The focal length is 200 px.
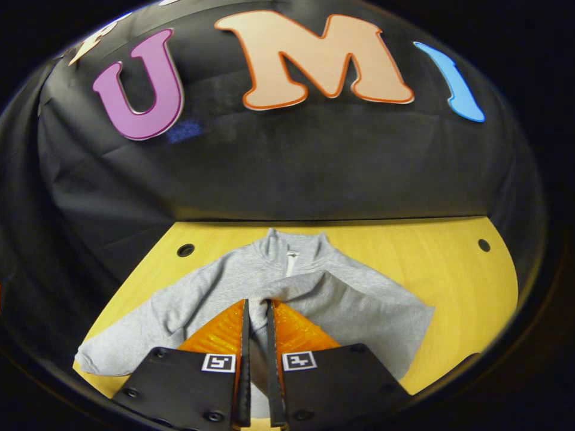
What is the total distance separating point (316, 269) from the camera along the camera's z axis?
0.38 m

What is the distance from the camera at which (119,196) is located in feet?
1.43

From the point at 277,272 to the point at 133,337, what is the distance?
1.212 ft

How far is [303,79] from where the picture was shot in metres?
0.28

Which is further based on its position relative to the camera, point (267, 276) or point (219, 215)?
point (219, 215)

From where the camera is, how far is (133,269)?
54.0 centimetres

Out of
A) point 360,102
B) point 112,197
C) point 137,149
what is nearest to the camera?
point 360,102

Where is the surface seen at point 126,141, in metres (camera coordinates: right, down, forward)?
(-0.406, -0.228, 0.330)

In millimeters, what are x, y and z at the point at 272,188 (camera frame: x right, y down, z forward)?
(-34, -74, 455)

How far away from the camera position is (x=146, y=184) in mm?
435

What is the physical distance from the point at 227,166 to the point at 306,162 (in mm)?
181

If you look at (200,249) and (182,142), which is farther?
(200,249)

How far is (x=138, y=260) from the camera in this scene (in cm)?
54.9

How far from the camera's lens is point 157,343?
0.689ft

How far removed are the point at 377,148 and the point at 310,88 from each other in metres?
0.20

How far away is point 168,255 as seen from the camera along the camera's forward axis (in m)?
0.49

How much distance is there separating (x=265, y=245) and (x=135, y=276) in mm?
406
